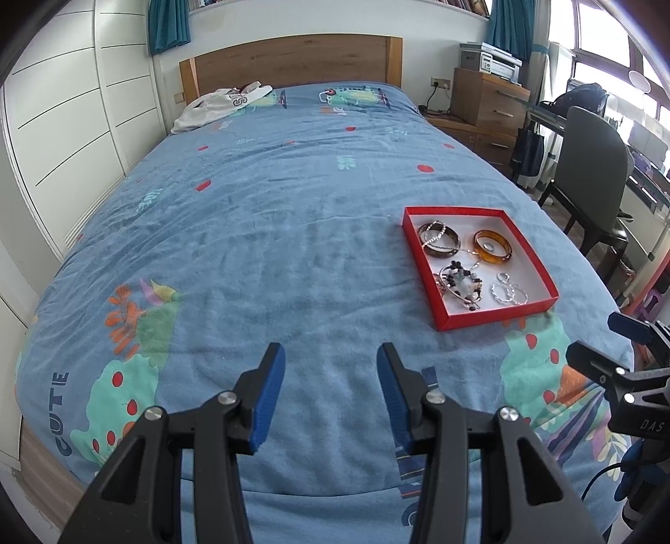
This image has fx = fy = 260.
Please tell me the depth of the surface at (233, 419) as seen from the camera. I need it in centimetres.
7.0 centimetres
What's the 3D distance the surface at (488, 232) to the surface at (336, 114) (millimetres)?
933 millimetres
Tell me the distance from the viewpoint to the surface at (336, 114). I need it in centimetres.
98.5 centimetres
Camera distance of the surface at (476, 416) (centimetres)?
6.8 centimetres
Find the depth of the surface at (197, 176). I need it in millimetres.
580 millimetres
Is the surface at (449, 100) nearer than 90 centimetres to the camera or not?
no
